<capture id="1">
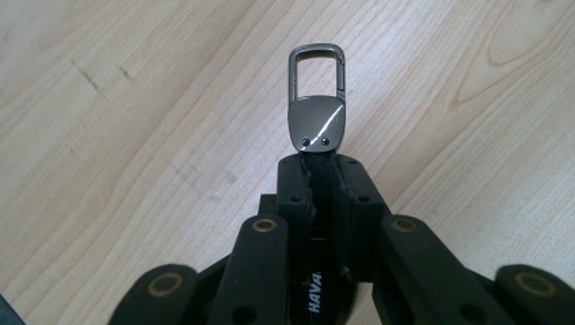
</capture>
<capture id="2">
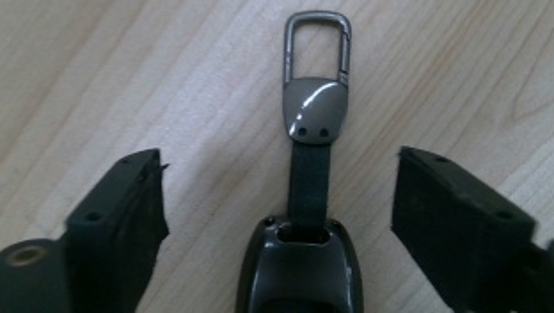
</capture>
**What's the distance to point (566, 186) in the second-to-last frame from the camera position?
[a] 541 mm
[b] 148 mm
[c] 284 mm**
b

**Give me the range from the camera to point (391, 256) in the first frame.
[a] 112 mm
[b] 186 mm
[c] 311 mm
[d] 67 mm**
d

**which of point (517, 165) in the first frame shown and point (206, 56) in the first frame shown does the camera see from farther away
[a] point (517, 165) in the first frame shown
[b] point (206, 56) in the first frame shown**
b

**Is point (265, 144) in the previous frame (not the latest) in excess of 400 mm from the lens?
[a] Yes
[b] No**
b

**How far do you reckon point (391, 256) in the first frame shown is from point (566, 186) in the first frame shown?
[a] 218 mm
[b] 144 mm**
b

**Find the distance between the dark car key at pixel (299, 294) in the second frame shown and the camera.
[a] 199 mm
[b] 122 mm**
b

